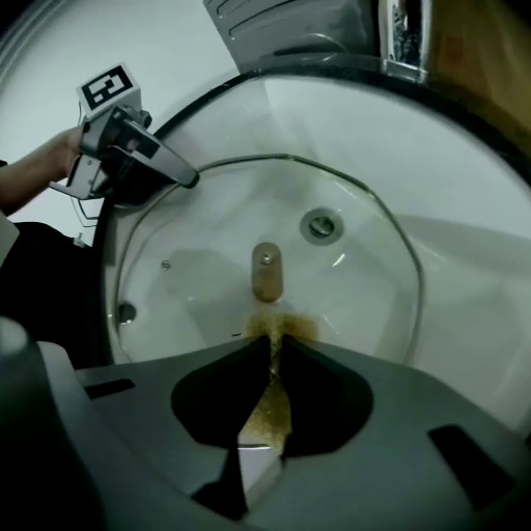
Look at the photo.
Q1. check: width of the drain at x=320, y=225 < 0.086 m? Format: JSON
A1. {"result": true}

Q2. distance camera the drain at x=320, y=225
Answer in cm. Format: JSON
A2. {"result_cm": 21.0}

